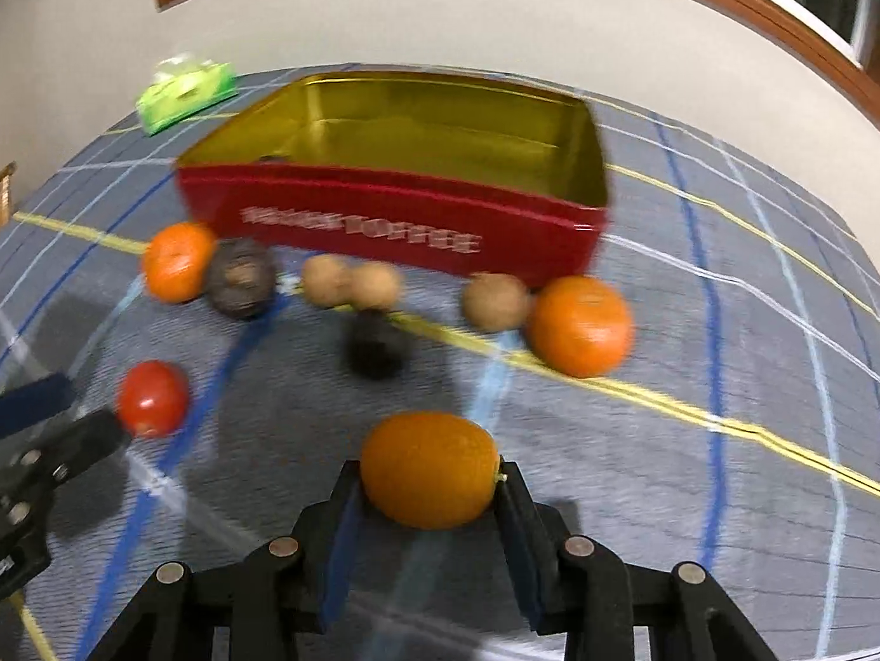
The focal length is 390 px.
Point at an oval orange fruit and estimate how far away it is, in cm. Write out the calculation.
Position in the image: (430, 467)
Endpoints: (360, 470), (497, 470)
Span in pixels = 497 − 360 = 137 px
Actual span ≈ 3.8 cm
Depth = focal length × actual span ÷ span in pixels = 390 × 3.8 ÷ 137 = 10.8 cm
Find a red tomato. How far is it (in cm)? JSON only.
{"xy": [154, 389], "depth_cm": 11.9}
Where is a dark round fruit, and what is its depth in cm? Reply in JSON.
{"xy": [242, 269], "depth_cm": 15.2}
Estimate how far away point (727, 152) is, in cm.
34.3
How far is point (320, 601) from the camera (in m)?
0.07
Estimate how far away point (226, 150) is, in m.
0.21
